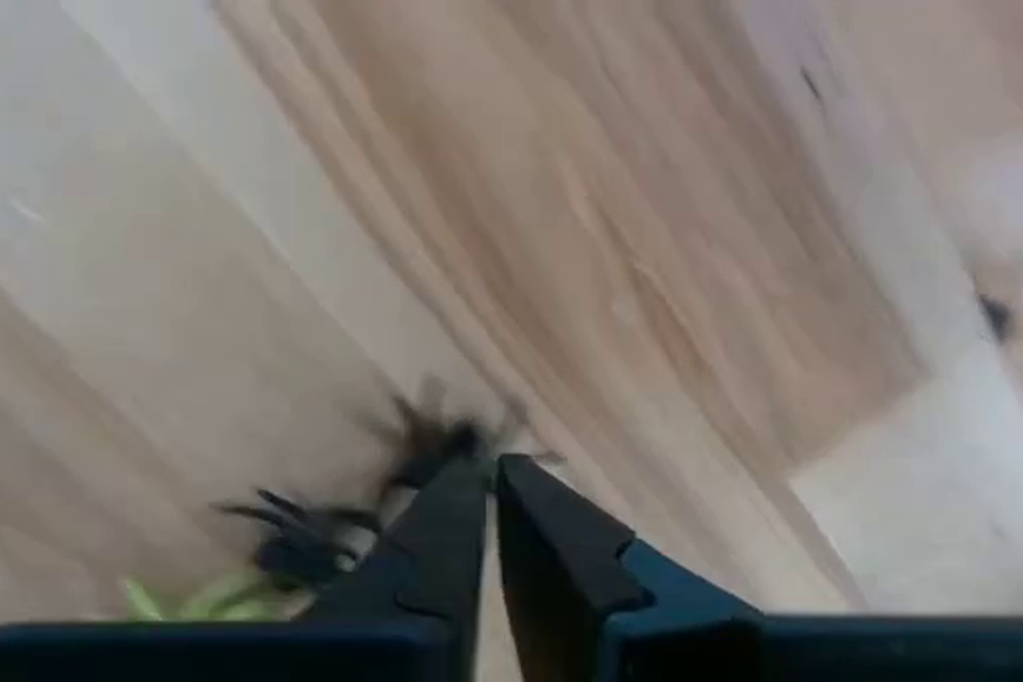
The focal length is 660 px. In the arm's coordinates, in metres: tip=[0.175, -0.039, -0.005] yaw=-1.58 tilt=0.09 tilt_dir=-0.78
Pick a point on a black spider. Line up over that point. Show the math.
Black spider: at (425, 433)
Going straight down, the gripper lands at: (490, 458)
Offset right in the picture ≈ -0.011 m
Offset up in the picture ≈ 0.006 m
Picture right, in the arm's axes = (cos(yaw), sin(yaw)) = (cos(-1.58), sin(-1.58)) = (-0.009, -1.000)
Picture up, in the arm's axes = (-sin(yaw), cos(yaw)) = (1.000, -0.009)
Move = offset right × picture right + offset up × picture up = -0.011 × (-0.009, -1.000) + 0.006 × (1.000, -0.009) = (0.006, 0.011) m
Target = tip + move = (0.175, -0.039) + (0.006, 0.011) = (0.181, -0.028) m
Length of the move = √(0.006² + 0.011²) = 0.013 m
Lined up before the move (within 0.02 m)? 0.013 < 0.02, so yes
